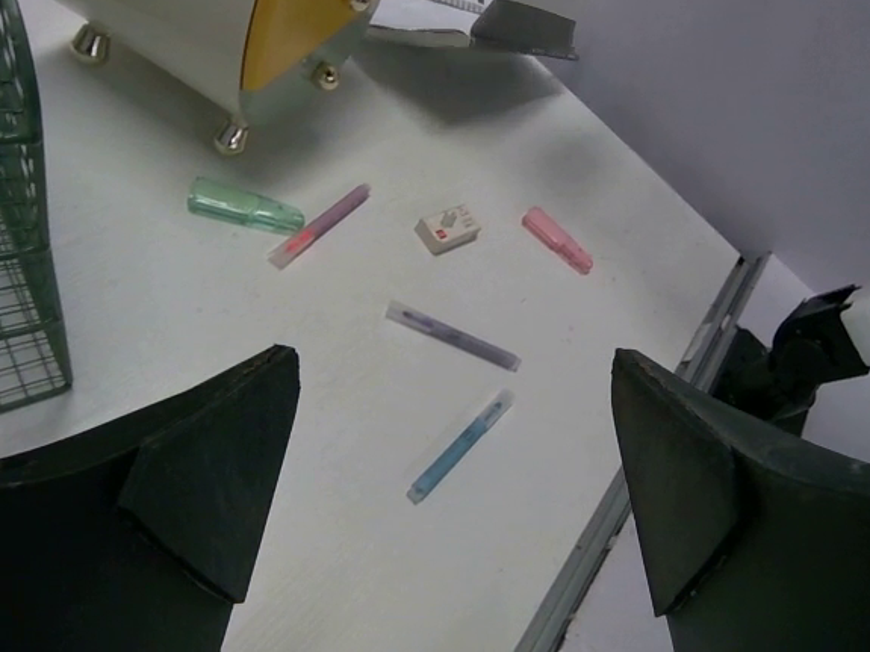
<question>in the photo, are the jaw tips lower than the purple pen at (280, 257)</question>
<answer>Yes.</answer>
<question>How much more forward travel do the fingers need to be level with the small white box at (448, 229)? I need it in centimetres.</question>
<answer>Approximately 29.8 centimetres.</answer>
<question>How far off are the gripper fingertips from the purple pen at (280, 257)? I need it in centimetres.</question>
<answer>Roughly 33.2 centimetres.</answer>
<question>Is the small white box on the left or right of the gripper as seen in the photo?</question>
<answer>Left!</answer>
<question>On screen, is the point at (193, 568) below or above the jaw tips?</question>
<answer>Below.</answer>
